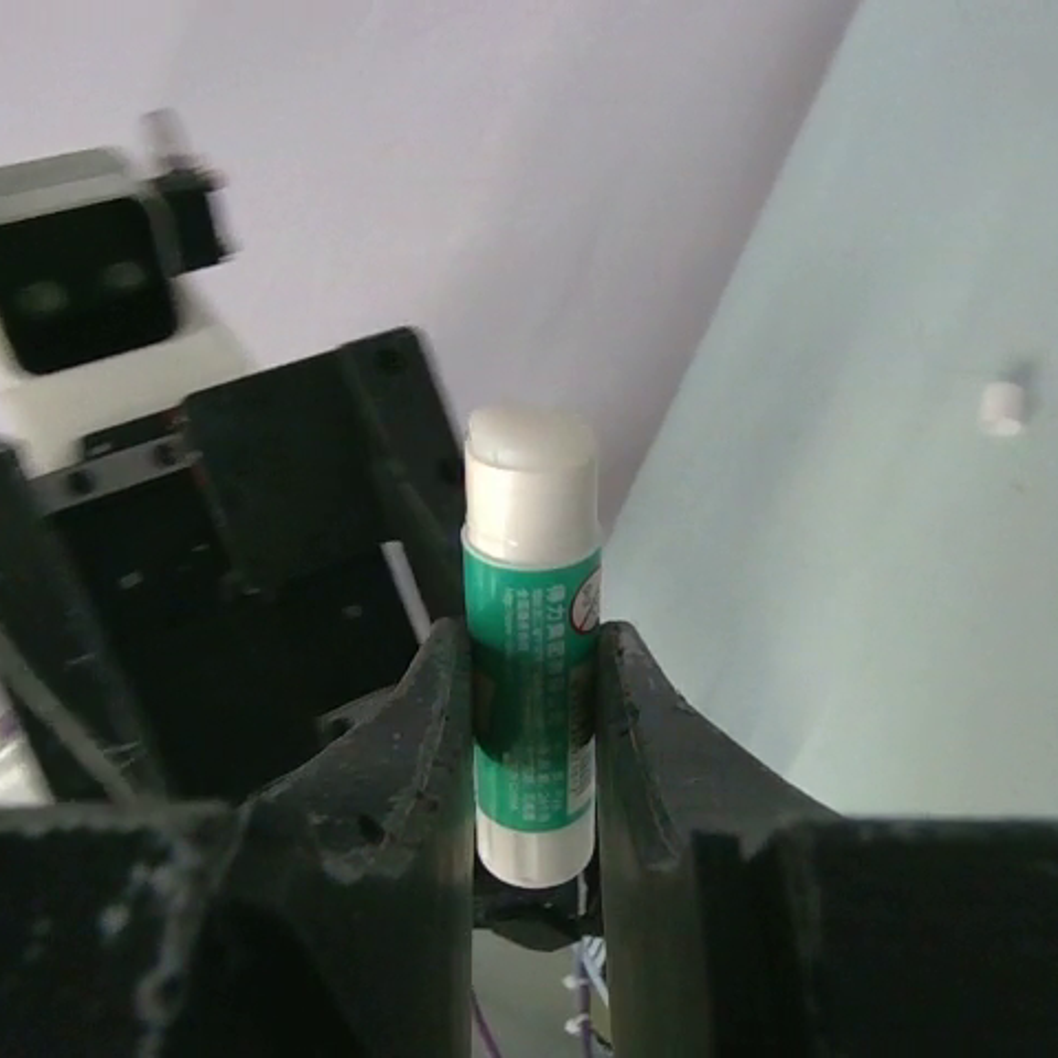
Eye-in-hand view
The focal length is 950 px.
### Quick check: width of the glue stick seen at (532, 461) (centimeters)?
~1.7 cm.

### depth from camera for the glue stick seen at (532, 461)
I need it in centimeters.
~11.8 cm.

